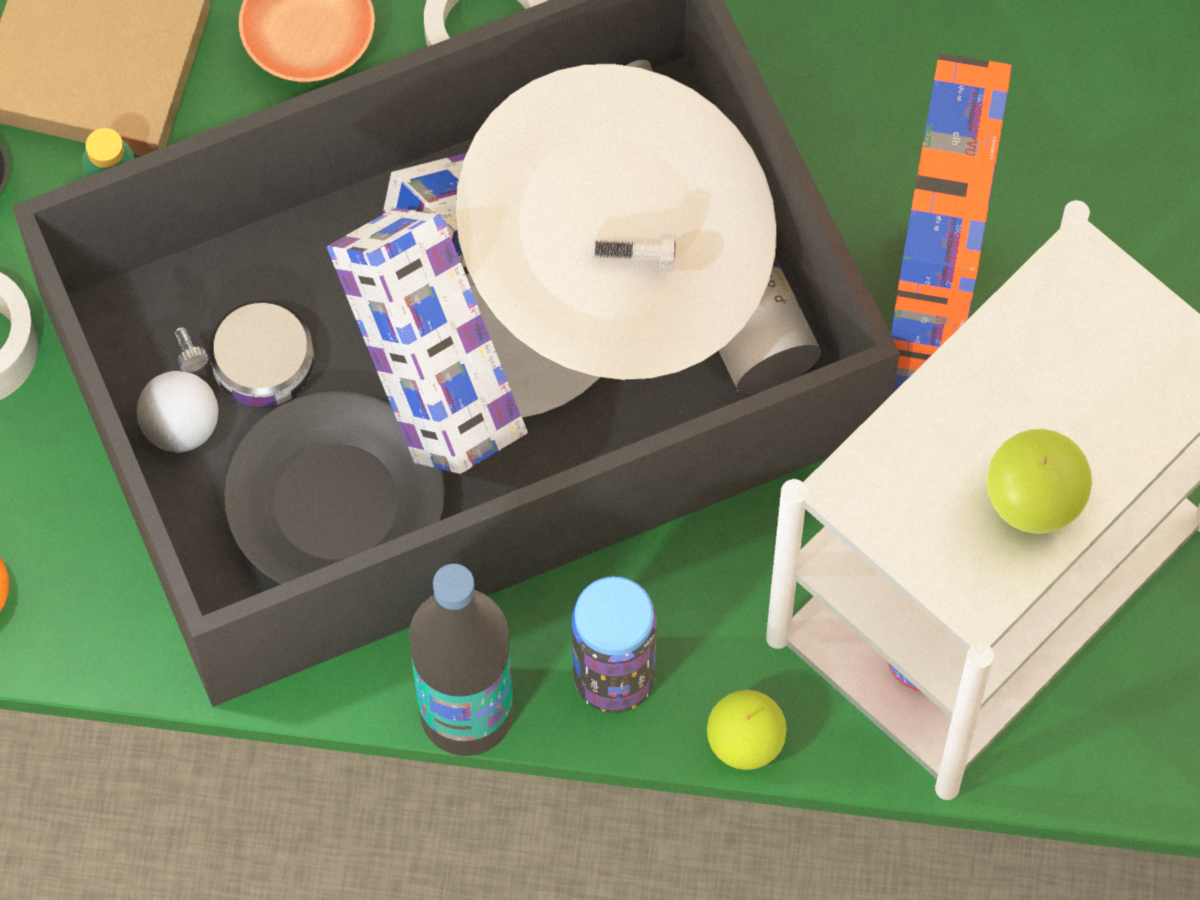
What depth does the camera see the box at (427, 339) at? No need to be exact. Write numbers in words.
three hundred twenty-eight centimetres
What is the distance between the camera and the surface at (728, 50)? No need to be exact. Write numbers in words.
three hundred thirty-nine centimetres
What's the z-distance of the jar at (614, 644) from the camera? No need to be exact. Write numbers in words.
three hundred twenty centimetres
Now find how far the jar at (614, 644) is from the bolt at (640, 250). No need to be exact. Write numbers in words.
thirty-four centimetres
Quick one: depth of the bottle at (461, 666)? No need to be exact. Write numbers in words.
three hundred fourteen centimetres
